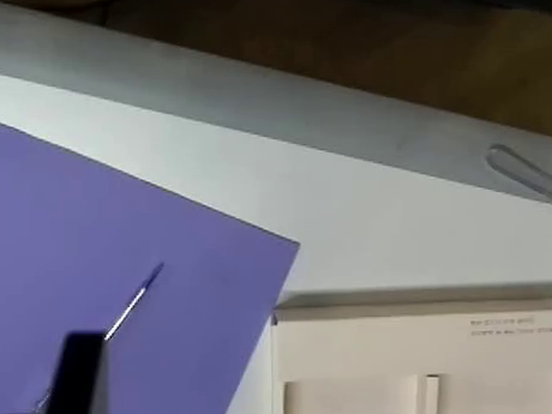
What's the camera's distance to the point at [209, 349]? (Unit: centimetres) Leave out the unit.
50.3

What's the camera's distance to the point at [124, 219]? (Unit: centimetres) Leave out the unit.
47.9

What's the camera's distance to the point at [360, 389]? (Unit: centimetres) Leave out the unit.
51.3

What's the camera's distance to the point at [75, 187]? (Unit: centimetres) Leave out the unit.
47.1

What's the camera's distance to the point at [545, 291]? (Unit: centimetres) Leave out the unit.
51.8

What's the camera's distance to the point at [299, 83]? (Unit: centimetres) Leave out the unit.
48.4

